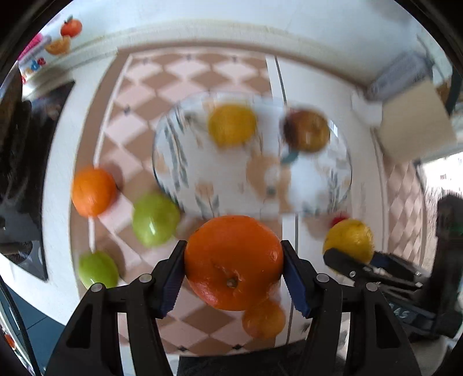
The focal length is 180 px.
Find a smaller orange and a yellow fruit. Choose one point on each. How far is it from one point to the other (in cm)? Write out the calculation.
Smaller orange: pixel (264, 320), depth ≈ 16.5 cm
Yellow fruit: pixel (232, 124), depth ≈ 17.8 cm
Offset in the image plane ≈ 22.1 cm
Depth offset = 17.8 - 16.5 = 1.3 cm
Total distance = √(offset in the image plane² + depth offset²) = √(22.1² + 1.3²) = 22.1 cm
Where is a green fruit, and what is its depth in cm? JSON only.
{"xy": [98, 269], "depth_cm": 14.5}
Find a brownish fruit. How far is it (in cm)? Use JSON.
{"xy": [306, 130], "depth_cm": 18.6}
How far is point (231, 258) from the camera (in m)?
0.086
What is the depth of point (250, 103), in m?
0.219
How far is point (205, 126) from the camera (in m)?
0.220
